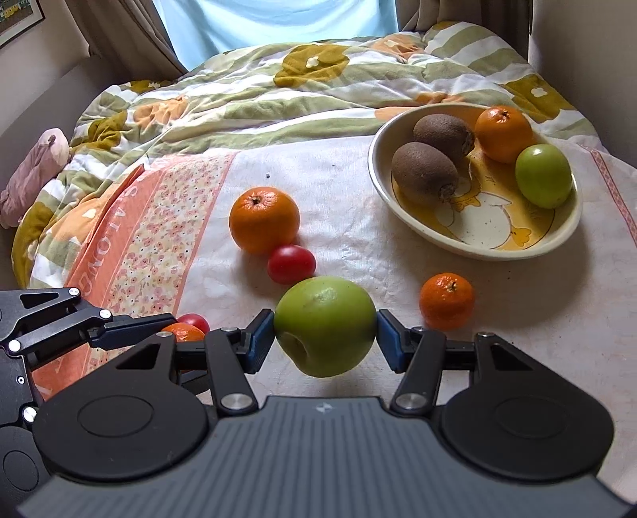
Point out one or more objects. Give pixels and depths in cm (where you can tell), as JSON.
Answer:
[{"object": "small mandarin", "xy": [447, 301], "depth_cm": 16.4}, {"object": "red tomato", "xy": [292, 264], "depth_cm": 20.8}, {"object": "pink soft toy", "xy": [34, 175]}, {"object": "cream bowl", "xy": [474, 243]}, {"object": "large green apple", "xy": [325, 324], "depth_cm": 11.8}, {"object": "small green apple", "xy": [544, 175], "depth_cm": 18.2}]

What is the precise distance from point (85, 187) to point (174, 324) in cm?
88.8

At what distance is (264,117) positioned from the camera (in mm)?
719

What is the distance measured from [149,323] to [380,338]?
12.7cm

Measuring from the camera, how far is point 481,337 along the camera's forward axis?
86mm

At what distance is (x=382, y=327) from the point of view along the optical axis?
123mm

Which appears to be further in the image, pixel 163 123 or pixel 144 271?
pixel 163 123

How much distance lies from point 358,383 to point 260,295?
3.86 inches

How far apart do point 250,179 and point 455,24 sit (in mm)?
1014

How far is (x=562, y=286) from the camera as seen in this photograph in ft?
0.563

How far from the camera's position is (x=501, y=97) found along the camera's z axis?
56.4 centimetres

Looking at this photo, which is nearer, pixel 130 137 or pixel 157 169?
pixel 157 169

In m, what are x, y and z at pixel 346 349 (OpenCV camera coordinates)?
(0.010, 0.044, 0.120)

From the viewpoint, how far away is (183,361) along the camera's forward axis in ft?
0.279

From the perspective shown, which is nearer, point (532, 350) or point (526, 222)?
point (532, 350)

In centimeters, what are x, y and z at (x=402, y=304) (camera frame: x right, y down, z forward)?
(5.5, 4.1, 19.6)

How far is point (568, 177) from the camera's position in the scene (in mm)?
174

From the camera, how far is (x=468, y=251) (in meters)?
0.171
